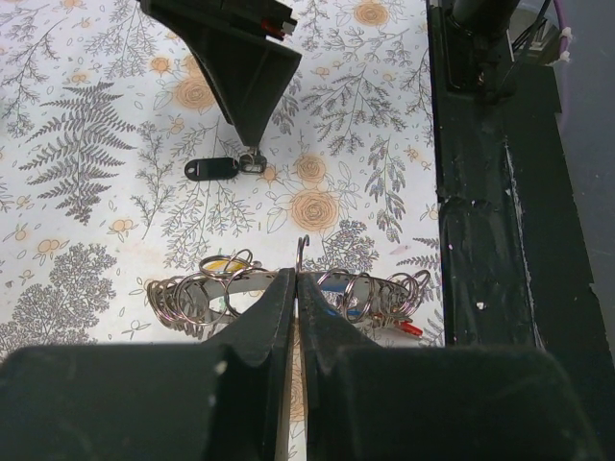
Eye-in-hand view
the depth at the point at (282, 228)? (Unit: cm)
31.7 cm
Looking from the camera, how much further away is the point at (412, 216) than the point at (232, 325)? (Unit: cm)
23.4 cm
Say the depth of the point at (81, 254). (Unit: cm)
30.3 cm
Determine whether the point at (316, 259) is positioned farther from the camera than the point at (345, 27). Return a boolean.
false
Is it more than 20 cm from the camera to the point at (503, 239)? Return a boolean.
true
